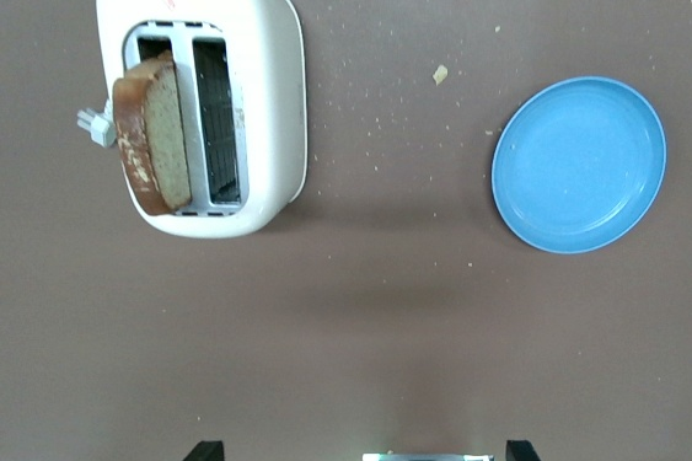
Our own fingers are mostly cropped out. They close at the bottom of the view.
Sideways move to line up with the bread slice at (x=145, y=106), please. In centimeters, please. Roughly is fine. Answer in a sentence.
Compared with the fingertips, the bread slice at (x=145, y=106) sits off to the side by 16 cm left.

How far ahead of the fingertips is the toaster at (x=228, y=26), measured along the gripper's pointing direction? In centimeters, please. Roughly is fine. Answer in a sentence.
The approach depth from the fingertips to the toaster at (x=228, y=26) is about 21 cm.

Please state the horizontal and vertical adjustment that aligns the gripper's axis with the toaster at (x=228, y=26). In centimeters, please. Roughly is fine. Answer in a sentence.
Getting the TCP in line with the toaster at (x=228, y=26) takes 12 cm left and 23 cm up.

What is the forward (approach-axis) distance from the jaw tips to the bread slice at (x=145, y=106)? In centimeters, please. Roughly is fine. Answer in a sentence.
The along-axis distance from the fingertips to the bread slice at (x=145, y=106) works out to 16 cm.

In the picture from the camera on the wrist, what's the up/down difference between the bread slice at (x=145, y=106) and the gripper's direction line? In centimeters, please. Roughly is fine. Answer in a sentence.
Aligning the fingers with the bread slice at (x=145, y=106), as seen in the wrist camera, takes a vertical move of 16 cm up.

